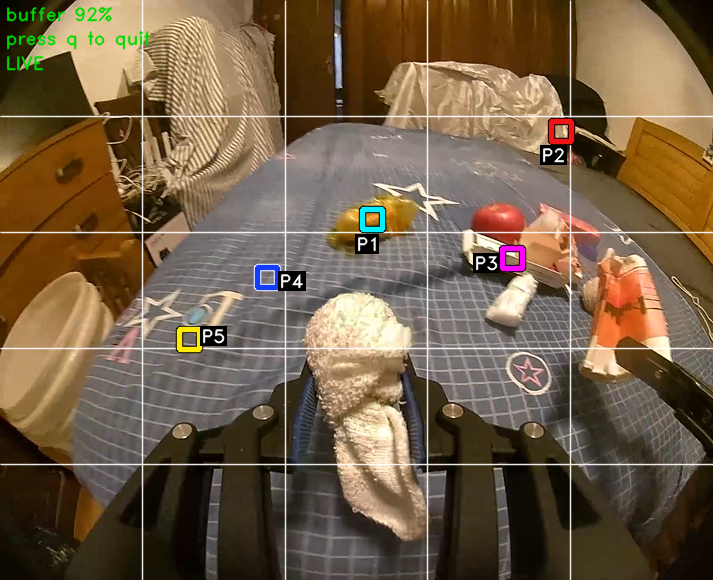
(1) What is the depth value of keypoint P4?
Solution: It's 25.9 centimetres away.
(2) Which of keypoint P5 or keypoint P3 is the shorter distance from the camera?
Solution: Closer: keypoint P5
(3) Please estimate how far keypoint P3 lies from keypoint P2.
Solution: Straight line: 160.2 centimetres.
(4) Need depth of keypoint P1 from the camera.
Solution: The depth is 29.7 centimetres.
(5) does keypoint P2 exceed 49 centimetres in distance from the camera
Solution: yes
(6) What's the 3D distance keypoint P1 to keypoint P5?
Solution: 22.2 centimetres or so.
